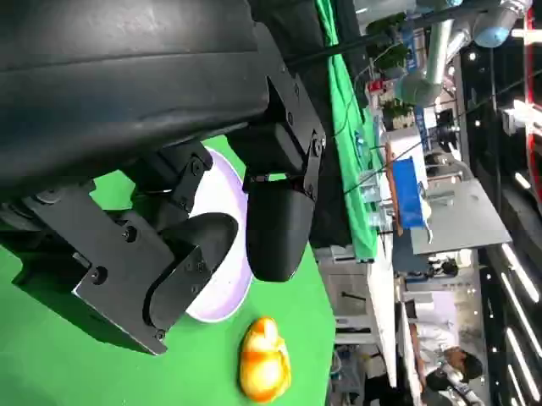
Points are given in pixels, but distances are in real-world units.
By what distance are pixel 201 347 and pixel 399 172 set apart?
0.850 metres

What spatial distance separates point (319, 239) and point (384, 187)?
25.0 centimetres

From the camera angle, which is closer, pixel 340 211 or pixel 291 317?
pixel 291 317

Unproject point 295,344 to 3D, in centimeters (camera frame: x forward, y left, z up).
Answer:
(54.8, -3.4, -23.3)

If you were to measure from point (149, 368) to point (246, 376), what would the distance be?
13.8 centimetres

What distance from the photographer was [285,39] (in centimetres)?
84.7

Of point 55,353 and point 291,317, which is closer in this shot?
point 55,353

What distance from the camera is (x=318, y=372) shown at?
617 millimetres

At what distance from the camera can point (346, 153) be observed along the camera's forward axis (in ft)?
2.973

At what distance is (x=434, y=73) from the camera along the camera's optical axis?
1.245m

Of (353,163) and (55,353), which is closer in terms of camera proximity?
(55,353)

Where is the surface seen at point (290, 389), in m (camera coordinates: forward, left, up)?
(0.503, -0.023, -0.283)

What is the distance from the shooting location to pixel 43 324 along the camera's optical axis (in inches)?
8.27

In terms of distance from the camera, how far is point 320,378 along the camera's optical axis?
62.1 centimetres

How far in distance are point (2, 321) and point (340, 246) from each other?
0.907m

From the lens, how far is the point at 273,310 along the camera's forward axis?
50.0 centimetres

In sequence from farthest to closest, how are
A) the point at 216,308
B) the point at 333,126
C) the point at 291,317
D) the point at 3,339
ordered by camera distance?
the point at 333,126 > the point at 291,317 > the point at 216,308 > the point at 3,339

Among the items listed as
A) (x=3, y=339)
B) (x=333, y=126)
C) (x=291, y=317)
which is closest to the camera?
(x=3, y=339)

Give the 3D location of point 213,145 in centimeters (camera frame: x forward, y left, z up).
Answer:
(43.3, 8.0, 7.6)

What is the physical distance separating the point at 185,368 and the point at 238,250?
15.0 centimetres

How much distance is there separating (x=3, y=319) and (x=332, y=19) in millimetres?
928

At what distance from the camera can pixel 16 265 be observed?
20.2cm

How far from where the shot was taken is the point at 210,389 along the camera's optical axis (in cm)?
34.1
